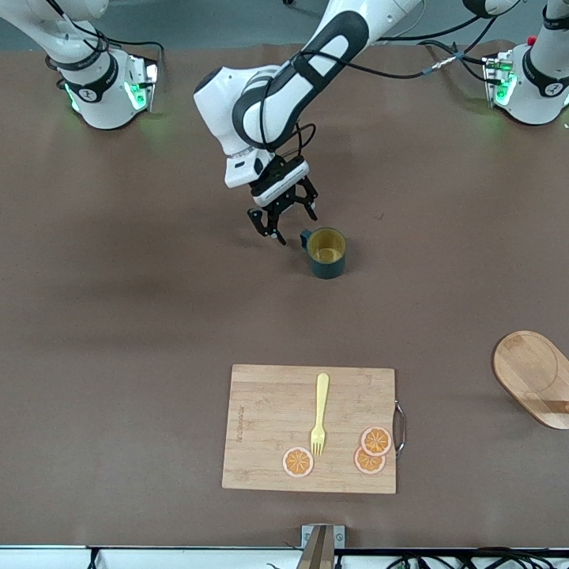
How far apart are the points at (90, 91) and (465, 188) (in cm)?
88.8
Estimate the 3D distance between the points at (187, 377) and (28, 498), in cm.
36.6
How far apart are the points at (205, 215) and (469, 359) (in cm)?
66.5
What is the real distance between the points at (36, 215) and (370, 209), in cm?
77.4
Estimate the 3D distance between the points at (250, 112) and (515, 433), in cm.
77.2
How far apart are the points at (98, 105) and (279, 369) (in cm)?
75.5
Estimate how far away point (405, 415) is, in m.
1.034
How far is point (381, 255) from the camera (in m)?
1.162
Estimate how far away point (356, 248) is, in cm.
116.6
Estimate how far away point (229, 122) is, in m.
0.909
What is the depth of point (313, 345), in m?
1.094
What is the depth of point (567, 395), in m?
1.033
